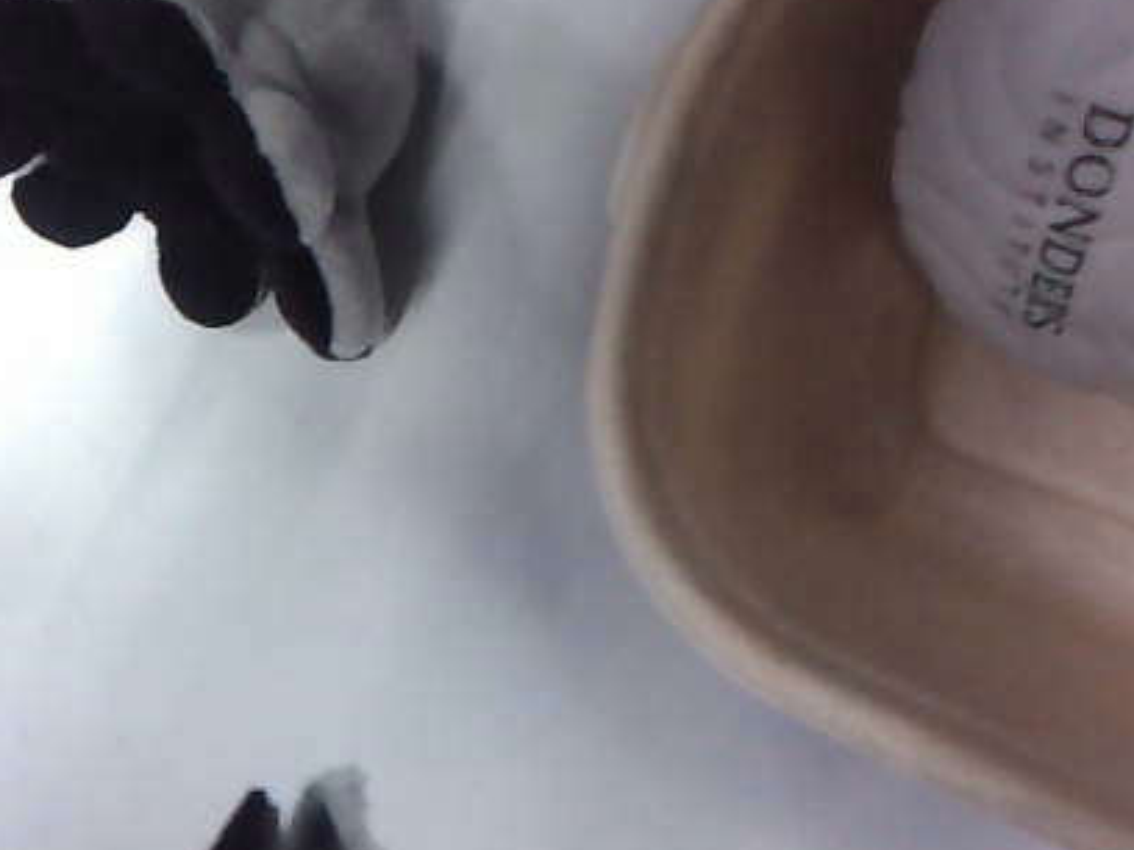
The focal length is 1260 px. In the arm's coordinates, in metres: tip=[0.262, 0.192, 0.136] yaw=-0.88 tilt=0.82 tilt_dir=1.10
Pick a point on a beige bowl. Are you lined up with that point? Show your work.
Beige bowl: at (999, 576)
Spot straight below the gripper: (634, 678)
Error right in the picture ≈ 0.052 m
Error up in the picture ≈ 0.018 m
Picture right, in the arm's axes = (cos(yaw), sin(yaw)) = (cos(-0.88), sin(-0.88)) = (0.637, -0.771)
Picture up, in the arm's axes = (-sin(yaw), cos(yaw)) = (0.771, 0.637)
Move = error right · picture right + error up · picture up = 0.052 · (0.637, -0.771) + 0.018 · (0.771, 0.637) = (0.047, -0.029) m
Goal = tip + move = (0.262, 0.192) + (0.047, -0.029) = (0.309, 0.163) m
Distance to move = √(0.047² + (-0.029)²) = 0.055 m
Lined up (within 0.02 m)? 0.055 ≥ 0.02, so no
